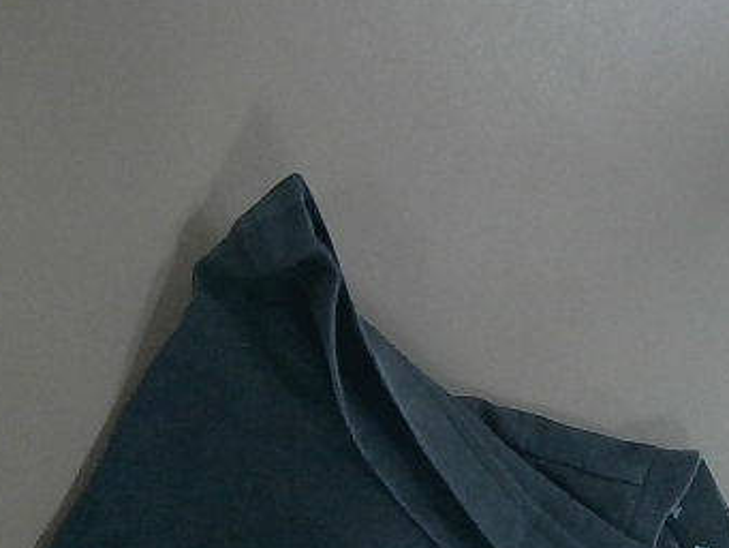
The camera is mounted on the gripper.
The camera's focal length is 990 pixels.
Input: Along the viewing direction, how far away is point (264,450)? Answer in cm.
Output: Point (264,450) sits about 29.4 cm away.
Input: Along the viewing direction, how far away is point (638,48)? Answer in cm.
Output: Point (638,48) sits about 35.0 cm away.
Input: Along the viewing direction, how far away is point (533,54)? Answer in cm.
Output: Point (533,54) sits about 33.3 cm away.
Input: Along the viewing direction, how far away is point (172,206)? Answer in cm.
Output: Point (172,206) sits about 28.7 cm away.
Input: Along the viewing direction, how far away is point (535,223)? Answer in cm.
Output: Point (535,223) sits about 33.4 cm away.
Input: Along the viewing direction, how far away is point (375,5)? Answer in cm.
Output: Point (375,5) sits about 31.1 cm away.
